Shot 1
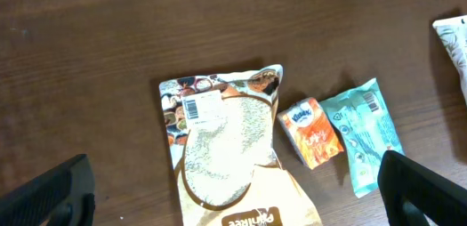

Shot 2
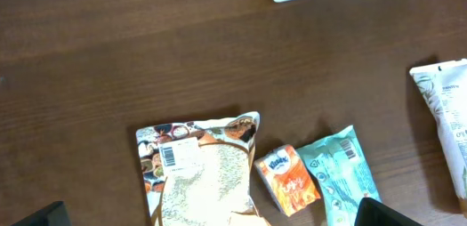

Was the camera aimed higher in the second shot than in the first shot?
yes
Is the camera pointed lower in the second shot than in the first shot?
no
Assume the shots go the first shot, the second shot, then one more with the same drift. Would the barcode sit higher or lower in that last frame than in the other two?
lower
